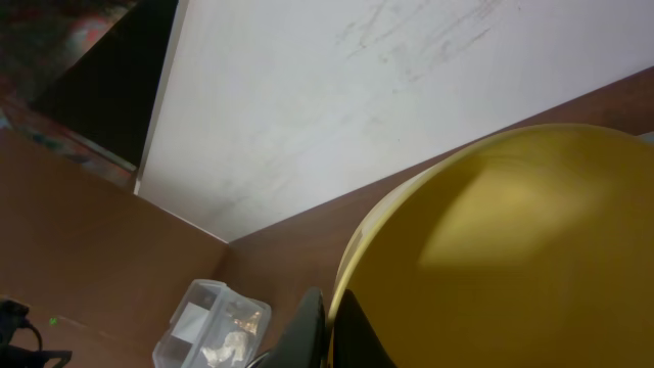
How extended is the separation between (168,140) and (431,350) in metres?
0.708

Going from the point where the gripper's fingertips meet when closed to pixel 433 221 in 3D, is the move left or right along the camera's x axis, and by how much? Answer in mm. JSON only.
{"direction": "right", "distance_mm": 42}

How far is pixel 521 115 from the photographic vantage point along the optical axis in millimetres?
366

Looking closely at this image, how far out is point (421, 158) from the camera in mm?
487

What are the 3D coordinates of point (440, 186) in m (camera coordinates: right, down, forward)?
(0.043, 0.001, 0.121)

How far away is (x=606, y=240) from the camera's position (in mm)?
121

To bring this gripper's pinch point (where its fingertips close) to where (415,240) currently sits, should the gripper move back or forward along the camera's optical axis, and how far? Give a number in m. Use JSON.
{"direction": "forward", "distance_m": 0.032}

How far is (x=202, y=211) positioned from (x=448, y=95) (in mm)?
857

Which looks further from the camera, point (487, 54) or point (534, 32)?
point (487, 54)

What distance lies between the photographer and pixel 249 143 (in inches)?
23.98

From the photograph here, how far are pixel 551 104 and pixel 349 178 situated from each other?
1.059ft

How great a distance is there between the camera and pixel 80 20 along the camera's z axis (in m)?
2.602

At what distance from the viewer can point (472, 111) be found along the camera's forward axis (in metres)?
0.388

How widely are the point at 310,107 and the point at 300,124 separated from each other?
44 millimetres

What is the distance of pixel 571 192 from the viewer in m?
0.119

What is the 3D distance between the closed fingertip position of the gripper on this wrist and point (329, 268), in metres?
0.450

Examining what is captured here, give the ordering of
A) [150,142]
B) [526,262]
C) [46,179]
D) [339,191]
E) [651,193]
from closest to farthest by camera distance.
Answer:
[651,193], [526,262], [339,191], [150,142], [46,179]

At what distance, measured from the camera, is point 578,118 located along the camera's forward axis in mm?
309

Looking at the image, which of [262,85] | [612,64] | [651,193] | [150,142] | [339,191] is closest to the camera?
[651,193]

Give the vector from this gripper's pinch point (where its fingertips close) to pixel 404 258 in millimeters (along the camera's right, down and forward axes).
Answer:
(31, -6, 31)

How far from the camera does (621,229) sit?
0.385 ft

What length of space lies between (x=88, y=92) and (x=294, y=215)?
86.5 centimetres

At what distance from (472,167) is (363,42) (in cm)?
28.6

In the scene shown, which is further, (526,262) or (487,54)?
(487,54)

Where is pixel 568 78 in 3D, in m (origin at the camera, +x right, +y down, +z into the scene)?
(0.235, -0.101, 0.315)

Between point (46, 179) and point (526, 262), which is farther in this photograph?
point (46, 179)

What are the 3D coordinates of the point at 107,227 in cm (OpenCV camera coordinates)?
(-68.9, 14.0, 104.8)
